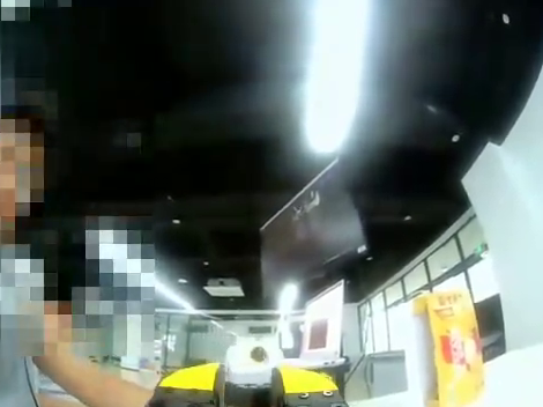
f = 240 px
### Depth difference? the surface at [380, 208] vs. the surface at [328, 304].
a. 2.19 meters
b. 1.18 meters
a

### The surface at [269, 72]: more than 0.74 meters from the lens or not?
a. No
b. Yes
b

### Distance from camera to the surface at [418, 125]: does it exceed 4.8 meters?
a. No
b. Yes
a

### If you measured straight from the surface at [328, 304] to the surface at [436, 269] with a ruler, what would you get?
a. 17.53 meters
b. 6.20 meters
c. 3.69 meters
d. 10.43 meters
c

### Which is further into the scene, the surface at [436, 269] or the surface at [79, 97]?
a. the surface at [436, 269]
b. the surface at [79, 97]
a

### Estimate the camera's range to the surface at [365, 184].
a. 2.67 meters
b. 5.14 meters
a

